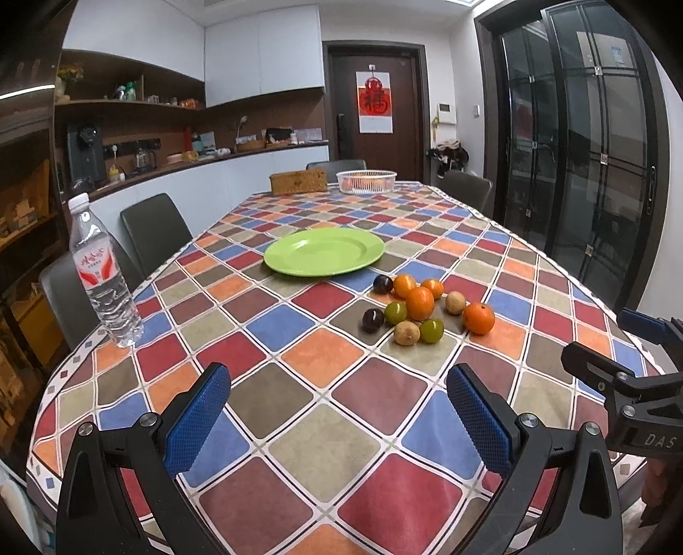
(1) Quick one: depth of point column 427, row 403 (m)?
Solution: approx. 0.210 metres
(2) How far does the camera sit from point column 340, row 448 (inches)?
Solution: approx. 7.1 inches
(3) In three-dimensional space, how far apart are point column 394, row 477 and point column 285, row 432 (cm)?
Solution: approx. 9.6 centimetres
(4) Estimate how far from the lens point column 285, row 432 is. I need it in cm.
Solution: approx. 19.4 centimetres
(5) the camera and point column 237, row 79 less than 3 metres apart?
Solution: yes
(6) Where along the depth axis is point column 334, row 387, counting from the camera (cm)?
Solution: approx. 23.4 centimetres
